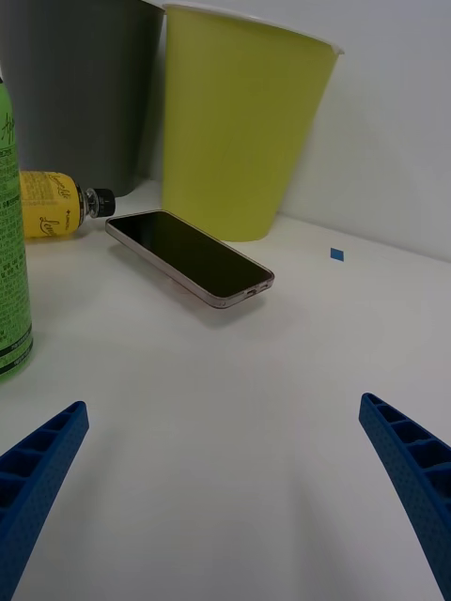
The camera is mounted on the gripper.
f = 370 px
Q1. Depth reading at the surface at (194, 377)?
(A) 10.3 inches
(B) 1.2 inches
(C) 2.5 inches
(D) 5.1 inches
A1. A

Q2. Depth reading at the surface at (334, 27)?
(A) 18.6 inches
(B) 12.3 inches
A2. A

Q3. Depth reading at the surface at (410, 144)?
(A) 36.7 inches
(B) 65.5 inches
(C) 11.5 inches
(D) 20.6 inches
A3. D

